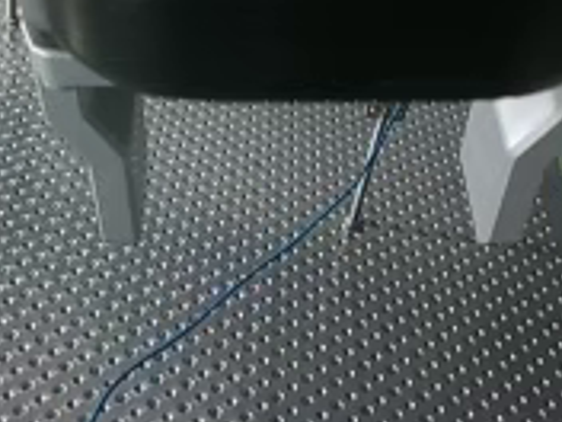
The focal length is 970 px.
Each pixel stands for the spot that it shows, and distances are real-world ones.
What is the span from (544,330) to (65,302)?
0.355 m

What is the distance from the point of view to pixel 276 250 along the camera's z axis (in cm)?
75.6

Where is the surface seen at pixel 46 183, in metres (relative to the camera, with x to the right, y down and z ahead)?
(-0.188, -0.022, 0.770)

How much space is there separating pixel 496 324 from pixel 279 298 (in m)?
0.165

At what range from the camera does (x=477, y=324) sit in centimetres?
73.4

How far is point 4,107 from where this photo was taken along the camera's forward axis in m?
0.841

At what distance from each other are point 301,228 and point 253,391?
0.182 m

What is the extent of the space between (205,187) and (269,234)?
0.075 meters

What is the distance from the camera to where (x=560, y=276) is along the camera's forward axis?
79.7 centimetres

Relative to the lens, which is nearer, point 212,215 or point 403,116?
point 212,215

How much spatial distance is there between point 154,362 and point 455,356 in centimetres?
21.5

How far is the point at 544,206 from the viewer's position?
0.873m

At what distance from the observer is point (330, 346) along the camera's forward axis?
27.01 inches

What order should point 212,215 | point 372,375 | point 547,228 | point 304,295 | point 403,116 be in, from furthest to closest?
point 403,116
point 547,228
point 212,215
point 304,295
point 372,375

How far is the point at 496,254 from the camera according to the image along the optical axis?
804 millimetres

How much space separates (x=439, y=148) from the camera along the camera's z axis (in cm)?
91.6

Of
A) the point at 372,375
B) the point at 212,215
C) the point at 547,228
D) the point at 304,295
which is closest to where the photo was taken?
the point at 372,375

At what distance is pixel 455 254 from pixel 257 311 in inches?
7.38

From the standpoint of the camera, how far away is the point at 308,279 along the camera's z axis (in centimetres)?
73.9

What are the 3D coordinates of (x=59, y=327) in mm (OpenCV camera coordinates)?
(-150, 79, 652)

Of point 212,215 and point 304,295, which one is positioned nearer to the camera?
point 304,295

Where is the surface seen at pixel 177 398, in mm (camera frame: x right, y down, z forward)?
(-67, 120, 624)
